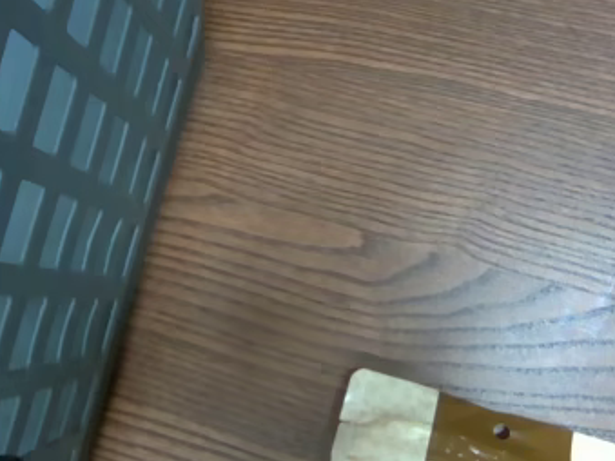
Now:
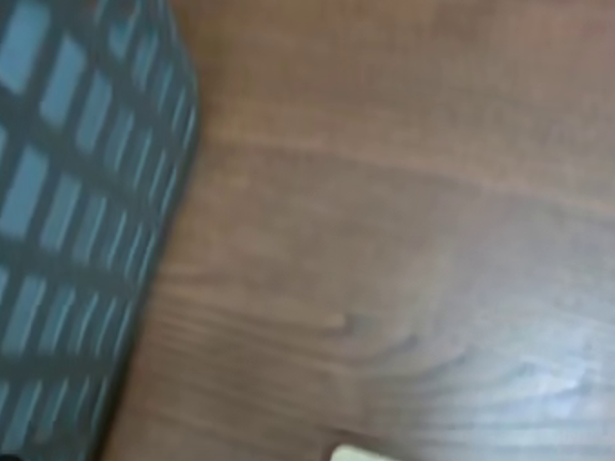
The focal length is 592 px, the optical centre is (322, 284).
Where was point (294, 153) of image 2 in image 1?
[306, 63]
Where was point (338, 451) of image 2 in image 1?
[357, 373]
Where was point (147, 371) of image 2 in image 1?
[159, 295]
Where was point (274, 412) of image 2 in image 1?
[290, 335]
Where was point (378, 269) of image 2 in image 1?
[396, 185]
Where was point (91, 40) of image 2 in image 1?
out of view
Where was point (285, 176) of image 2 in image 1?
[297, 88]
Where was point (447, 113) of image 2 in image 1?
[470, 14]
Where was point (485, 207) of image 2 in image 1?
[511, 116]
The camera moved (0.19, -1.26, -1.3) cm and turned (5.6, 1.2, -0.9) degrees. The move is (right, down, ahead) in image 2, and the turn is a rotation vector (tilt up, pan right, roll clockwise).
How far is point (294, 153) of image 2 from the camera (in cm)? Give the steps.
Same point in image 1: (306, 63)
Lens distortion: small
Without the rotation = (306, 63) rotated by (-5.6, -1.2, 0.9) degrees = (297, 126)
Shift in y = 126 − 153 = -27 px
Pixels from centre = 126 − 284 = -158 px
Depth = (focal length × move down − pixels from centre × move ahead) / shift = (592 × (-1.26) − (-158) × (-1.3)) / (-27) = (-745.92 − 205.4) / (-27) = -951.32 / (-27) = 35.2 cm
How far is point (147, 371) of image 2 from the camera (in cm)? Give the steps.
Same point in image 1: (159, 295)
Lens distortion: small
Without the rotation = (159, 295) rotated by (-5.6, -1.2, 0.9) degrees = (144, 351)
Shift in y = 351 − 371 = -20 px
Pixels from centre = 351 − 284 = 67 px
Depth = (focal length × move down − pixels from centre × move ahead) / shift = (592 × (-1.26) − 67 × (-1.3)) / (-20) = (-745.92 − (-87.1)) / (-20) = -658.82 / (-20) = 32.9 cm
